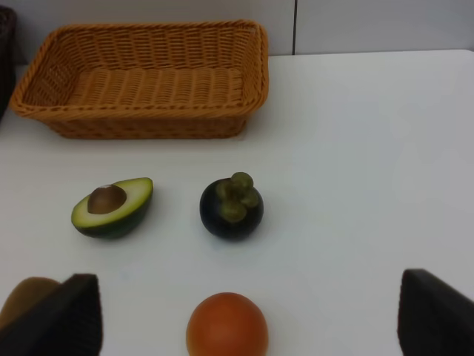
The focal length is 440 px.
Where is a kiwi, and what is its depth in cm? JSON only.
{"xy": [26, 297], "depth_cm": 36.4}
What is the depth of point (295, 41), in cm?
67.0
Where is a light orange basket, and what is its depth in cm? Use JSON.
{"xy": [140, 122], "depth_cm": 52.9}
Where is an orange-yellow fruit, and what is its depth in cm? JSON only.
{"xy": [225, 324], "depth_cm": 33.3}
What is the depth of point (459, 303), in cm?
9.6
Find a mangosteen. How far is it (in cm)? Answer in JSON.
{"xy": [231, 205], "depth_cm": 41.3}
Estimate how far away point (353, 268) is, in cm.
42.5
